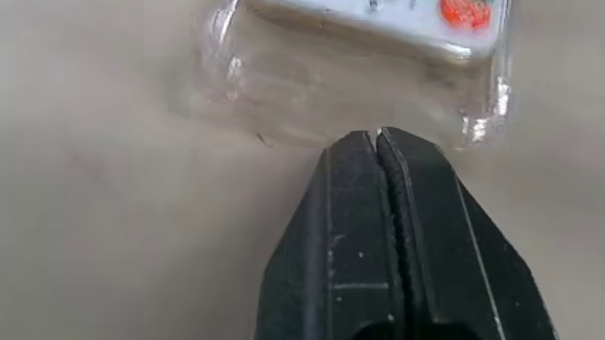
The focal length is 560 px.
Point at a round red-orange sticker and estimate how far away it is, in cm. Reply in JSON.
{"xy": [463, 12], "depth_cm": 11.0}
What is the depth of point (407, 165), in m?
0.076
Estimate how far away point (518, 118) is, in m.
0.112
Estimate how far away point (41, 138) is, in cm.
9.8
